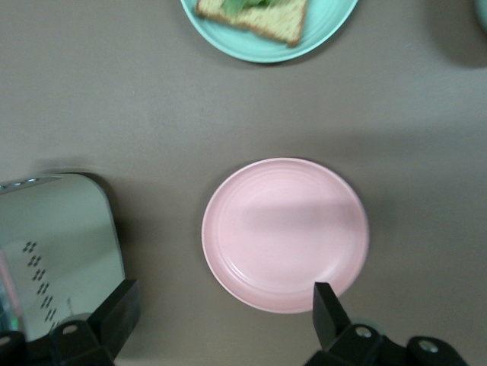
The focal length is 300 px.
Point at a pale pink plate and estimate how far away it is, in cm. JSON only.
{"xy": [284, 234], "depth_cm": 37.8}
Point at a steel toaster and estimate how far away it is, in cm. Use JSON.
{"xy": [56, 243], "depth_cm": 28.1}
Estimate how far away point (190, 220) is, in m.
0.387
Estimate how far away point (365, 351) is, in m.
0.094
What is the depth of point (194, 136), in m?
0.364
